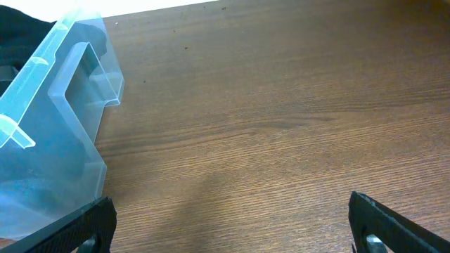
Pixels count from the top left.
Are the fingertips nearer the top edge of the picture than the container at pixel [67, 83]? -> no
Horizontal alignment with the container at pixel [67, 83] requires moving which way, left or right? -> left
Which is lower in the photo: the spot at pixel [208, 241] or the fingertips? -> the spot at pixel [208, 241]
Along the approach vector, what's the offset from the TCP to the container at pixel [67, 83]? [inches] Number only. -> 4.8
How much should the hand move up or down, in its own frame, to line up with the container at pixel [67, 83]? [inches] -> 0.9 up
